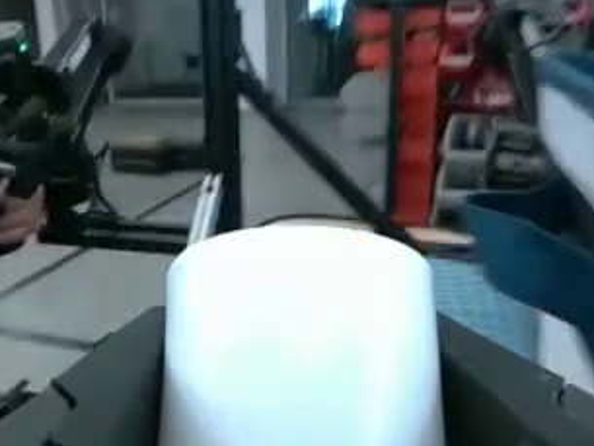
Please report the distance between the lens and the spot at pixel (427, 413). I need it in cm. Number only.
8.3

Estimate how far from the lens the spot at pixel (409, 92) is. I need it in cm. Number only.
248.3

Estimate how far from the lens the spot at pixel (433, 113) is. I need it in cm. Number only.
243.5

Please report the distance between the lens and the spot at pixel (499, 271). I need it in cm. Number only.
22.8

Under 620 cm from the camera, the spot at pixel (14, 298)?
Yes

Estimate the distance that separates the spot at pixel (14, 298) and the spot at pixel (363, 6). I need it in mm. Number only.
1919

